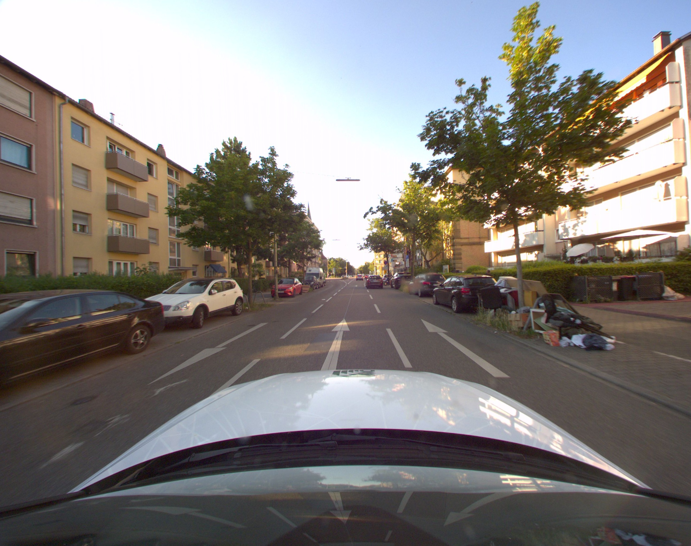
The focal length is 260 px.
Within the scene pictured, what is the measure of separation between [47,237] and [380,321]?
18660mm

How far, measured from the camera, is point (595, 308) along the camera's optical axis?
961 cm

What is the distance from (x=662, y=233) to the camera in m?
12.5

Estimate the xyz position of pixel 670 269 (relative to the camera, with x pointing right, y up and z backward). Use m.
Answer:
(14.18, 0.10, -11.46)

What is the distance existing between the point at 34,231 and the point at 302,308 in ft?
48.3

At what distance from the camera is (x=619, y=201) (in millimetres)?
15821

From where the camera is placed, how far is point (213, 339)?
698 centimetres

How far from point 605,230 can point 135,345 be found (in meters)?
22.5

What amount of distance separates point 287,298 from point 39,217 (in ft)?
45.5

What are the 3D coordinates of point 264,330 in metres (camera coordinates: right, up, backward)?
(-2.55, -1.72, -7.65)

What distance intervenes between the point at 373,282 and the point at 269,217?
644 inches

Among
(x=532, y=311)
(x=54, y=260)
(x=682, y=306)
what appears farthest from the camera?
(x=54, y=260)

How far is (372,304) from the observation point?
12969 millimetres

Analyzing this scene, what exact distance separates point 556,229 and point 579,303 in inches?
533

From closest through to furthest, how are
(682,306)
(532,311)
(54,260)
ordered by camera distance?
(532,311) < (682,306) < (54,260)

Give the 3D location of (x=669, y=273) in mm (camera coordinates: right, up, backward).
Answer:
(14538, -77, -11766)

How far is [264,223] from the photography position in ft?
38.6

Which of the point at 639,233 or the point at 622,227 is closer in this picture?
the point at 639,233

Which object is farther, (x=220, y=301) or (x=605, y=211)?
(x=605, y=211)

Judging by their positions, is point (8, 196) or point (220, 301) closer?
point (220, 301)

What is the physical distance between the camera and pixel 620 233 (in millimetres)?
15836

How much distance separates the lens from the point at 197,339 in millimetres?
6962

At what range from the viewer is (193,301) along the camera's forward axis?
8164 mm
